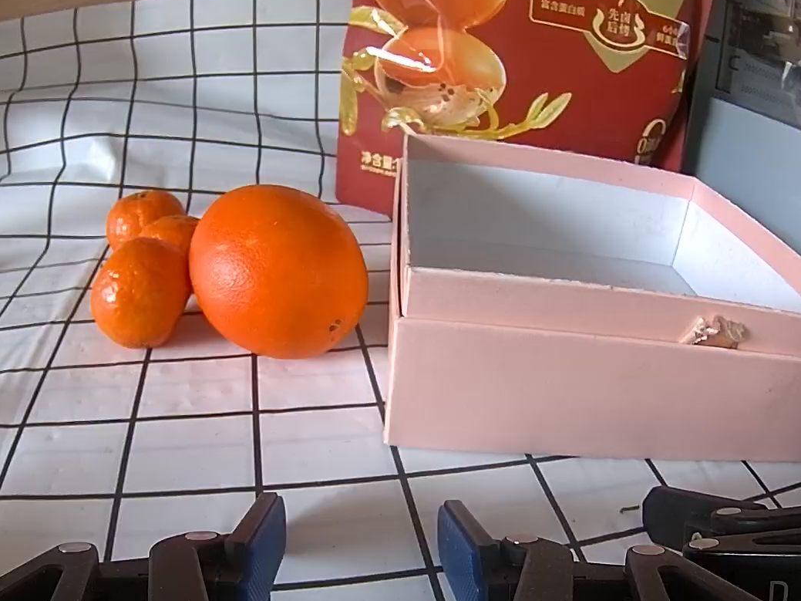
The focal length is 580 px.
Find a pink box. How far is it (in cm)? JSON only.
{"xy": [551, 281], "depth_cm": 16.7}
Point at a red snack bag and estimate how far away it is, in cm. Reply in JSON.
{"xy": [539, 5], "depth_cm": 29.4}
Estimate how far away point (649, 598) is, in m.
0.074
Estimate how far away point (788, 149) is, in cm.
28.5
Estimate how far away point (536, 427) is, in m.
0.197
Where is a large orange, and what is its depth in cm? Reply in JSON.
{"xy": [277, 267], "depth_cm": 20.7}
